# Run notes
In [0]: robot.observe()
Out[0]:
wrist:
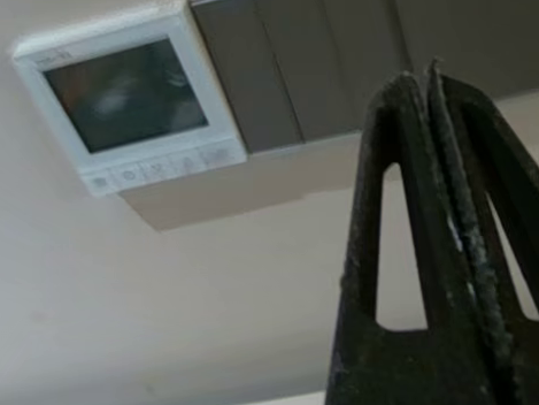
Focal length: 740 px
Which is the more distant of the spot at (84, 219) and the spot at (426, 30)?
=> The spot at (84, 219)
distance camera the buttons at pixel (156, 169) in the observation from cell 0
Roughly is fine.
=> 36cm
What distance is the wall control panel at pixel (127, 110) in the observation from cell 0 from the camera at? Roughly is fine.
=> 34cm
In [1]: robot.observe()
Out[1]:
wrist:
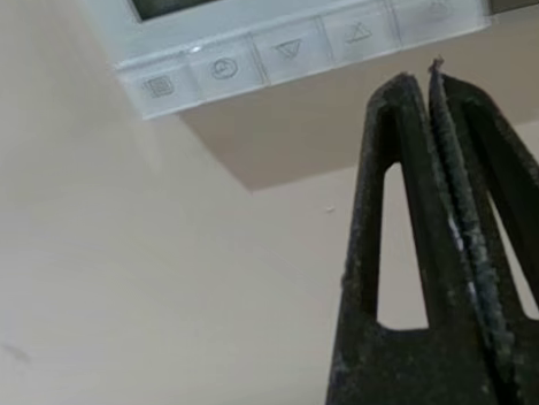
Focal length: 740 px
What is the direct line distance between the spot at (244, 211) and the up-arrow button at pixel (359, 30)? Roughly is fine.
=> 8cm
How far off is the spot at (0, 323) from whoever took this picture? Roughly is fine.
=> 26cm
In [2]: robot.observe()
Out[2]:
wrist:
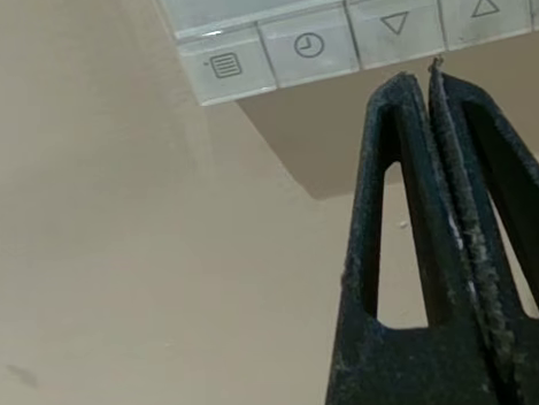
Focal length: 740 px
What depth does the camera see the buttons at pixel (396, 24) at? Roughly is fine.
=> 13cm
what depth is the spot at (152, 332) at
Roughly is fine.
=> 21cm
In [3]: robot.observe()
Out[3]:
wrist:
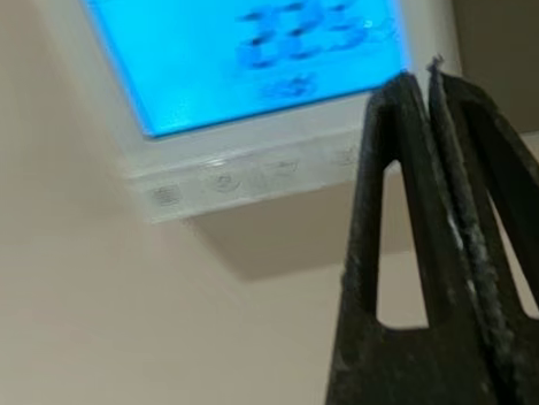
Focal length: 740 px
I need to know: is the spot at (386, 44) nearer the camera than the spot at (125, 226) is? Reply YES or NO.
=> YES
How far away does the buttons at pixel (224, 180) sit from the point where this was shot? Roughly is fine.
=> 19cm
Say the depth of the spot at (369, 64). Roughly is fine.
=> 17cm
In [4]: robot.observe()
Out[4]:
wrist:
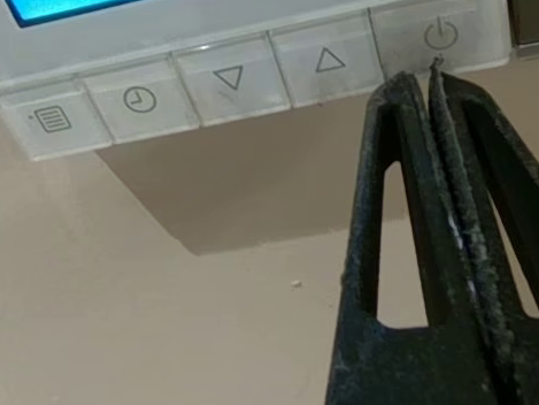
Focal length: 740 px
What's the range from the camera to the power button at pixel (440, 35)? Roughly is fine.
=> 11cm
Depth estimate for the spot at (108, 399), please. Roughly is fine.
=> 21cm
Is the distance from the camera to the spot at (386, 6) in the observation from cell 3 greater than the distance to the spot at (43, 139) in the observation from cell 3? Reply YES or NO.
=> NO
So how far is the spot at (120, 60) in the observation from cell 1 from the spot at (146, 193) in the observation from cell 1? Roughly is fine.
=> 6cm
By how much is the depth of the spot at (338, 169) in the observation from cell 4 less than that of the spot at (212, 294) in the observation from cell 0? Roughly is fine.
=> 29cm
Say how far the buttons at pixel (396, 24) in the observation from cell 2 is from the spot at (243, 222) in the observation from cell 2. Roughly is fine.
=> 7cm
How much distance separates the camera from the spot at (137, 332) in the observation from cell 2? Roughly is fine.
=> 21cm
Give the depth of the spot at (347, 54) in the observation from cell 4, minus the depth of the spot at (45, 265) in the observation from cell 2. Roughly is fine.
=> -8cm
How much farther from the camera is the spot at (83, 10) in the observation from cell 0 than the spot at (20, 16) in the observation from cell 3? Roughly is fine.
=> 15cm
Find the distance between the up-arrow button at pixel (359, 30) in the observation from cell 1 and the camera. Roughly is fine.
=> 16cm
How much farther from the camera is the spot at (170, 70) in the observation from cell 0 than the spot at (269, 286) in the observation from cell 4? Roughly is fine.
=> 15cm
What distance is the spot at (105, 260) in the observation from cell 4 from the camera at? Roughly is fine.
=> 17cm
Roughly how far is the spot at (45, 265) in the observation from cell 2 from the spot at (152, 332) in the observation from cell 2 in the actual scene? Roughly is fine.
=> 4cm
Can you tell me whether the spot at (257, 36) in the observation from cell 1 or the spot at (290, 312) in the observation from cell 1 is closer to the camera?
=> The spot at (257, 36) in the observation from cell 1
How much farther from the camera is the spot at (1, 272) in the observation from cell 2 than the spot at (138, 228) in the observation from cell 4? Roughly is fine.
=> 3cm
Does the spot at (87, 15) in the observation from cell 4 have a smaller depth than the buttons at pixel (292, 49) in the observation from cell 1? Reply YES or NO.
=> YES
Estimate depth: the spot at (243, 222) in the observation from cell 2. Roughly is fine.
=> 18cm
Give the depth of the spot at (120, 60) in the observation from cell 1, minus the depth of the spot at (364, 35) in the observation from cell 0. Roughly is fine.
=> -15cm
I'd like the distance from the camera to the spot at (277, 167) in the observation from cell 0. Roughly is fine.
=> 38cm
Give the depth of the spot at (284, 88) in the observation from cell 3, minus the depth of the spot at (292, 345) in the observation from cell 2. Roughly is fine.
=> -4cm
